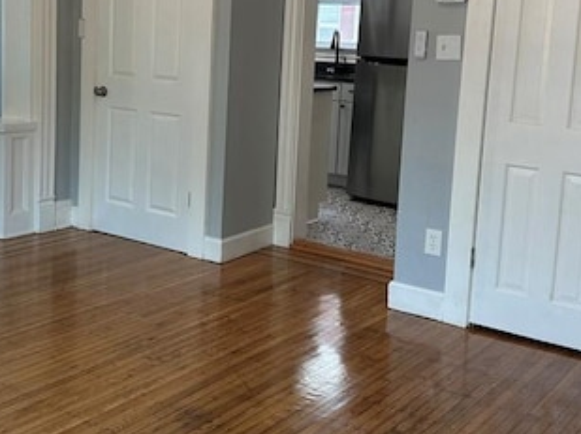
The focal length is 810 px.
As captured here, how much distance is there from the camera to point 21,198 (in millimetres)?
4799

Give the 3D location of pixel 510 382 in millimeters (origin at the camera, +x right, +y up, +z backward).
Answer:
(835, -624, -3232)

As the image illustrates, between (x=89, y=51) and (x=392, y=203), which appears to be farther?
(x=392, y=203)

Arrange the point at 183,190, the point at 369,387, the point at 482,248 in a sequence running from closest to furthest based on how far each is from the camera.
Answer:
the point at 369,387 → the point at 482,248 → the point at 183,190

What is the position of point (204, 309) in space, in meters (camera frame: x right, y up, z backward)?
(-0.40, -0.42, -3.81)

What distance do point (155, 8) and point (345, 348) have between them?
2255 mm

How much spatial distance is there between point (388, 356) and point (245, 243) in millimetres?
1543

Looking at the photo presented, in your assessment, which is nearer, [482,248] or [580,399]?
[580,399]

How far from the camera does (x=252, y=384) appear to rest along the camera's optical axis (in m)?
3.06

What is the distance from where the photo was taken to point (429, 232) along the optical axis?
384cm

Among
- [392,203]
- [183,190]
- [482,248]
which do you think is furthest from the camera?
[392,203]

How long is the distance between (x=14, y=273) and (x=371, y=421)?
2.17m

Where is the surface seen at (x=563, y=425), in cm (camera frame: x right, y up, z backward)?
(92, -70, -291)

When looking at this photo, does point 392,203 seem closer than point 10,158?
No

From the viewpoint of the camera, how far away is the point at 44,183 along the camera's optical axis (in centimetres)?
489

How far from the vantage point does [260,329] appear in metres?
3.60

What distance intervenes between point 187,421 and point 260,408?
0.88ft

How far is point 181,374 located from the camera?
310cm

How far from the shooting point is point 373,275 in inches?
175

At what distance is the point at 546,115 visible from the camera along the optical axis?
11.4 ft

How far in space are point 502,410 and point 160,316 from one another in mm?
1516

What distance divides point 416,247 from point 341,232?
5.10 ft

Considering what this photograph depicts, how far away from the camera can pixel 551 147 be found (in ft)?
11.4
